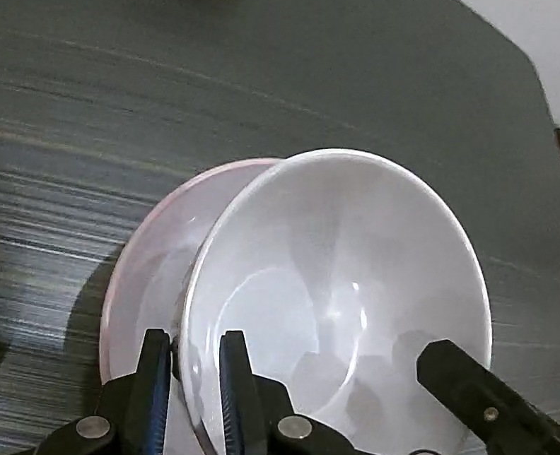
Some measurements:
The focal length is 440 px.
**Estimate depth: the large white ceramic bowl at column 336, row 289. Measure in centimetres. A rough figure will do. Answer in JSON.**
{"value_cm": 18}

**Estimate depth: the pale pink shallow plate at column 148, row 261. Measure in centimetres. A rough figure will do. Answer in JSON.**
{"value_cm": 19}

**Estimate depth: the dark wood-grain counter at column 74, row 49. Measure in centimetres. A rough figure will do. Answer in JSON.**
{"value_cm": 24}

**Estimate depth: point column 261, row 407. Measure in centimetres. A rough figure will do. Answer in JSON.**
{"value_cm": 9}

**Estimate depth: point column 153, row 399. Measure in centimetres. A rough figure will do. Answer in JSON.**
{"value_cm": 9}

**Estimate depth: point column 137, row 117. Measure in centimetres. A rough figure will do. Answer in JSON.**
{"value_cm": 24}

